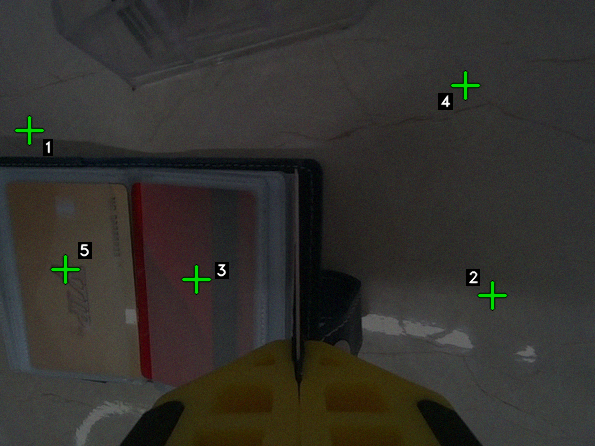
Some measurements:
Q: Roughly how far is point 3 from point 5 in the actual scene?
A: approximately 6.1 cm
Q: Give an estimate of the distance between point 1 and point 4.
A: approximately 18.4 cm
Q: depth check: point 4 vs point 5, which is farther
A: point 5
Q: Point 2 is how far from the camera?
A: approximately 12.3 cm
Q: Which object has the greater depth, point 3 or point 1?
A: point 1
